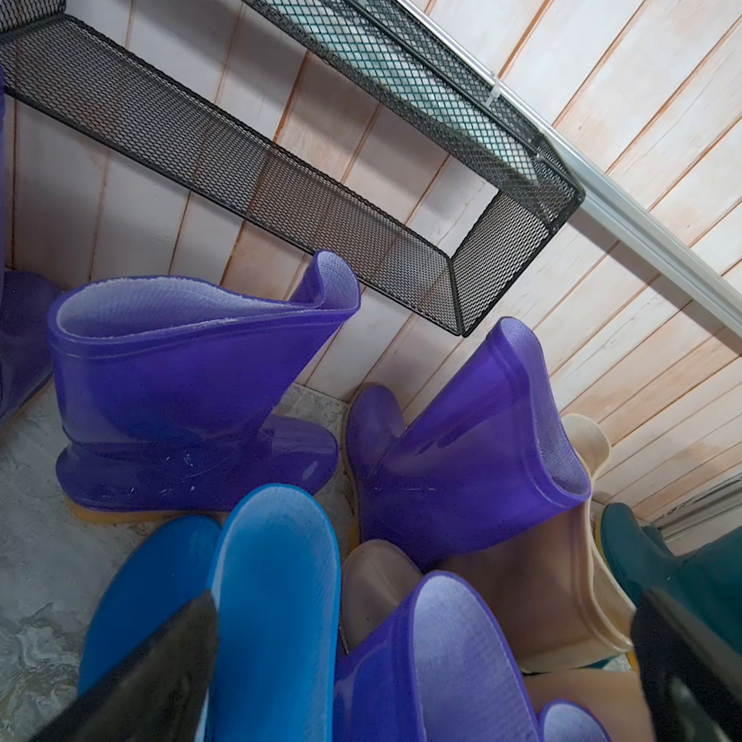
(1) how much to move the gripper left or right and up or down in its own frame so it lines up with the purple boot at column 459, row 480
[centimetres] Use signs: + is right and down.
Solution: [+2.7, +13.7]
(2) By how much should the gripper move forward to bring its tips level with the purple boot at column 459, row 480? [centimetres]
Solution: 19.8
